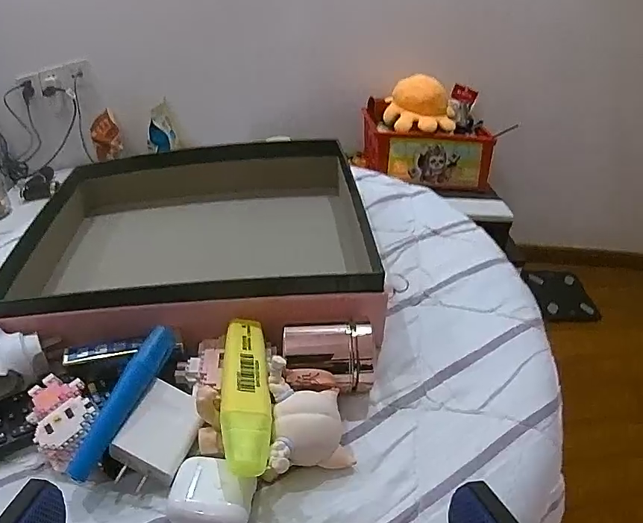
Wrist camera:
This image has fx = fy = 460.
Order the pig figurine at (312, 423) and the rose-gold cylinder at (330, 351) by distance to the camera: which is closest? The pig figurine.
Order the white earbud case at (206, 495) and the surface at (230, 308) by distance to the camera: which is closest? The white earbud case at (206, 495).
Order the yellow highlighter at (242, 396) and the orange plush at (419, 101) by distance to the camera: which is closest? The yellow highlighter.
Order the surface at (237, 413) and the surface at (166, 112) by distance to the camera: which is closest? The surface at (237, 413).
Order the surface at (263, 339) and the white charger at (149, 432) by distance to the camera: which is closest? The white charger at (149, 432).
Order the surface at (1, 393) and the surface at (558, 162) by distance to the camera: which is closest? The surface at (1, 393).
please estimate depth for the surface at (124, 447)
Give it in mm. 208 millimetres.
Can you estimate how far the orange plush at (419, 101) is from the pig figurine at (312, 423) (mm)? 1045 millimetres.
